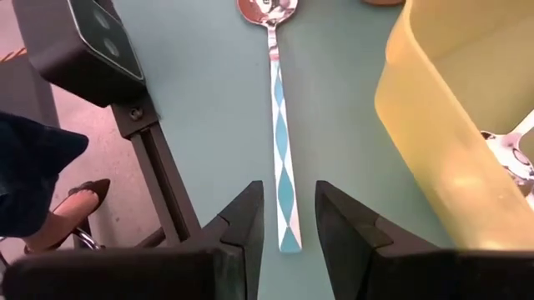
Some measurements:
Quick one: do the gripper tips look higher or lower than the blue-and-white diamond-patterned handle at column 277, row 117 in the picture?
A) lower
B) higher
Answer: A) lower
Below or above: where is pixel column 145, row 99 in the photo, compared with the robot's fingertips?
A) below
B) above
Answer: B) above
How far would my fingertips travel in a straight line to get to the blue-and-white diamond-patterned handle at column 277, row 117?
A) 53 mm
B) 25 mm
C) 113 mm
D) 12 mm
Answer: A) 53 mm
